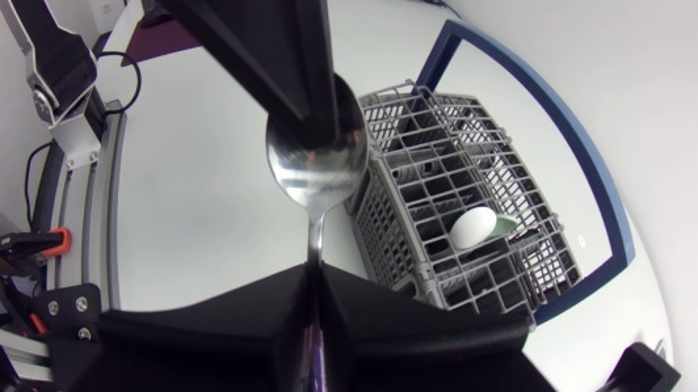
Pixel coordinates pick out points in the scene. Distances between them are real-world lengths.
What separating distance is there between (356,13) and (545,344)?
0.76 meters

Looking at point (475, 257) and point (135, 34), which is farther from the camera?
point (135, 34)

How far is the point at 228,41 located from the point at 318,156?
0.05 m

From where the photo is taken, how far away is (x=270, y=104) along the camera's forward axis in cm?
8.1

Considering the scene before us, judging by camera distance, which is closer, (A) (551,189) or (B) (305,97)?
(B) (305,97)

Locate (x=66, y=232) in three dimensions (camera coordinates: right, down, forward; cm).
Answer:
(-27.9, 3.9, 19.5)

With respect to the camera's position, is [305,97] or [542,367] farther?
[542,367]

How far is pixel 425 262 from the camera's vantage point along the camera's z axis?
0.588ft

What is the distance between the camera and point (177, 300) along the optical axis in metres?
0.24

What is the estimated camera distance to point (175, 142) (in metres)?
0.34

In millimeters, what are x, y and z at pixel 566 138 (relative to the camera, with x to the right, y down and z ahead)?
(119, -30, 128)

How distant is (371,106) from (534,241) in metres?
0.17

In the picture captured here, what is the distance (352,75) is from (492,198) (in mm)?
346

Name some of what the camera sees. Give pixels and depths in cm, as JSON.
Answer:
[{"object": "white-bowled utensil", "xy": [476, 224], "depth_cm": 16.8}, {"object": "spoon", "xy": [318, 161], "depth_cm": 9.7}]

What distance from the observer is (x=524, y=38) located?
0.61 m

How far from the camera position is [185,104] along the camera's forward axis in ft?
1.24

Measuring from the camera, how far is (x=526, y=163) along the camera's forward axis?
43.5 centimetres

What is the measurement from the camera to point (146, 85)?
0.39 m
